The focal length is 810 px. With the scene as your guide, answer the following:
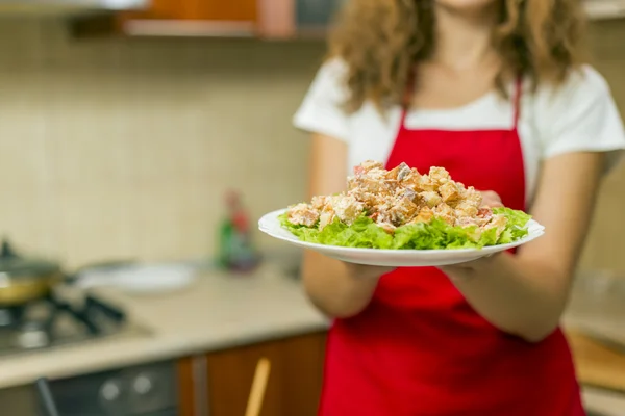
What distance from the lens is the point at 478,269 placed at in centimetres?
95

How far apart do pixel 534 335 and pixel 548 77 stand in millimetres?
395

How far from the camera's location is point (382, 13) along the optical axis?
4.50 ft

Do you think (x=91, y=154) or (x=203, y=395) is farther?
(x=91, y=154)

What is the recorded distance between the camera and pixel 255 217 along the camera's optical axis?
8.15 feet

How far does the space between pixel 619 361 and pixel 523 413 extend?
56 cm

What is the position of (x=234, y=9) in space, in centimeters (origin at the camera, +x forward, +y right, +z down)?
(202, -19, -49)

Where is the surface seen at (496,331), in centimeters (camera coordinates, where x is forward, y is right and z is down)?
(123, 28, 19)

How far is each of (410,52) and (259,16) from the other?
2.65 ft

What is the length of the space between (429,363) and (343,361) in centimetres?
15

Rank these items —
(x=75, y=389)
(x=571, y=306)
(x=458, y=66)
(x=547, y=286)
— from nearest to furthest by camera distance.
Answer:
(x=547, y=286) → (x=458, y=66) → (x=75, y=389) → (x=571, y=306)

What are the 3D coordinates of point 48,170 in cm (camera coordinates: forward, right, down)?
(213, -69, -10)

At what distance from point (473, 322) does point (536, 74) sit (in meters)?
0.40

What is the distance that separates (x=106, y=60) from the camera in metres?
2.18

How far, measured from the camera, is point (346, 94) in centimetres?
136

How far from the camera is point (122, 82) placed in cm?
221

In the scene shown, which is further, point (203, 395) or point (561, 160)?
point (203, 395)

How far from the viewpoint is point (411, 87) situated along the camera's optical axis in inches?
52.6

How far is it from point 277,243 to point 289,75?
1.71 ft

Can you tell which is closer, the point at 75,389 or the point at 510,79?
the point at 510,79

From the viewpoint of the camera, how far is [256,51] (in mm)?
2416

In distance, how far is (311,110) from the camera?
135cm

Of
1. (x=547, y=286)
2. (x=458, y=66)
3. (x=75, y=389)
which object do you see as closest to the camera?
(x=547, y=286)
